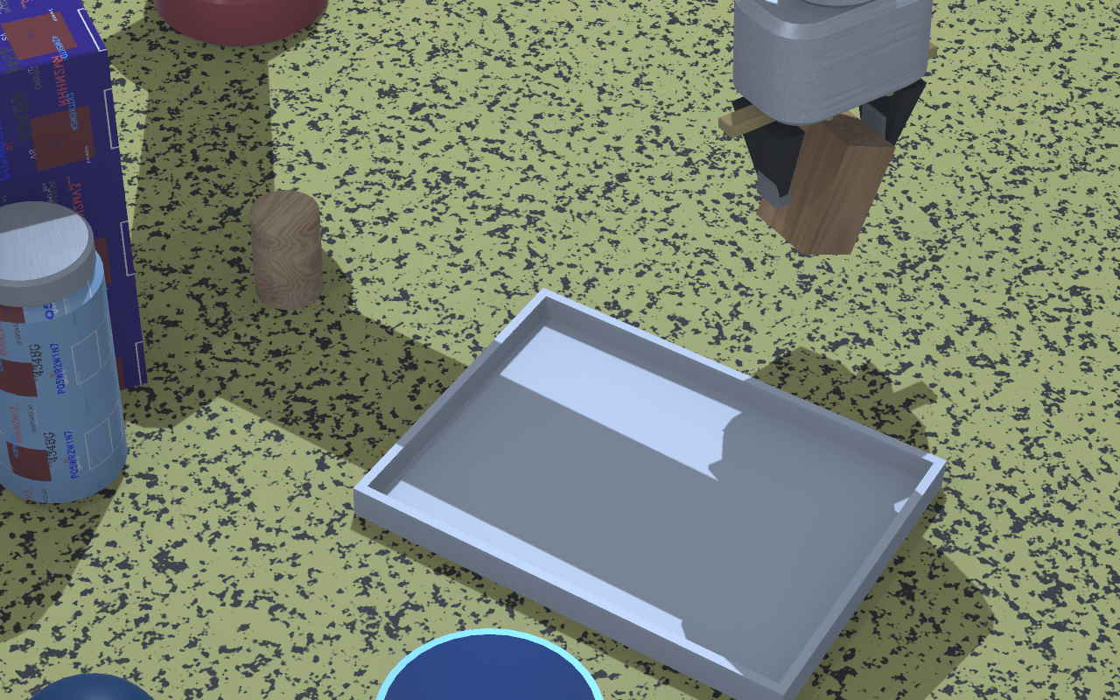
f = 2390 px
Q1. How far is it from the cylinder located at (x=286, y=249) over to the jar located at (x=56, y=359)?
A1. 170 millimeters

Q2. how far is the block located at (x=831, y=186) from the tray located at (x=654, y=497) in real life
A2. 164 millimeters

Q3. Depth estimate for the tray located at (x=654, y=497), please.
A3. 1095 millimeters

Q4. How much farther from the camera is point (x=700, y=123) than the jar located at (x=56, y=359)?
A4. 286 millimeters

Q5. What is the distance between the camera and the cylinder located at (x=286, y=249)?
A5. 1159 millimeters

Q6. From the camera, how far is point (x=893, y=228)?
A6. 1245 millimeters

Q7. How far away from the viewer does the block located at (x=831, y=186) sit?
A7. 1099 millimeters

